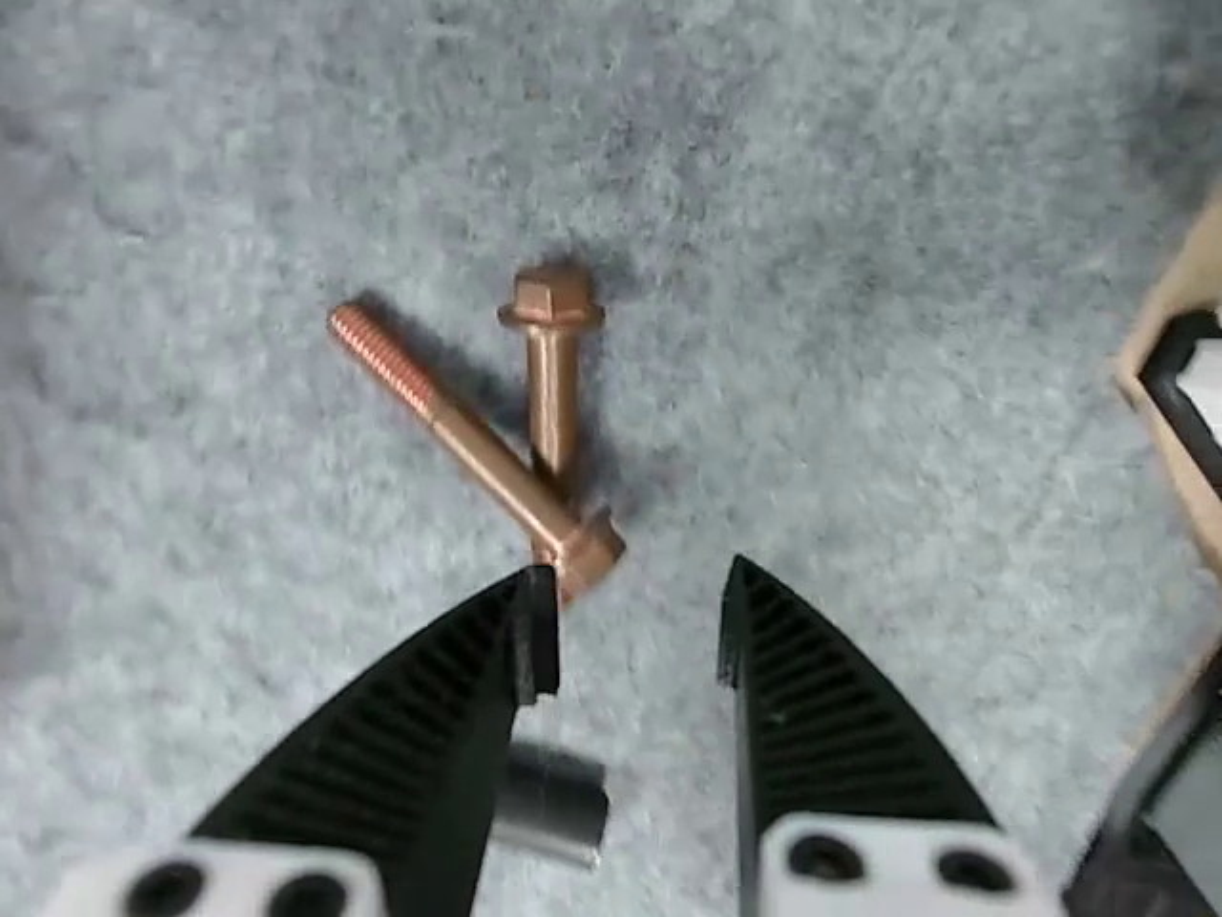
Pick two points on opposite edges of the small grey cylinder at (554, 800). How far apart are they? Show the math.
Physical size ≈ 2.4 cm
Edges: (541, 854), (566, 752)
Size in the image = √((566 − 541)² + (854 − 752)²) = 105 px
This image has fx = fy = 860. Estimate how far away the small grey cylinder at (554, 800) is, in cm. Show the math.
Distance from the camera = focal length × physical size / size in the image = 860 × 2.4 / 105 = 19.7 cm
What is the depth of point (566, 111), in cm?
15.8
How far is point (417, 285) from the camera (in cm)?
17.0
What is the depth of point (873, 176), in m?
0.159
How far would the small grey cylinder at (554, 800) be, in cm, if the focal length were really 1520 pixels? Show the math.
Distance from the camera = focal length × physical size / size in the image = 1520 × 2.4 / 105 = 34.7 cm
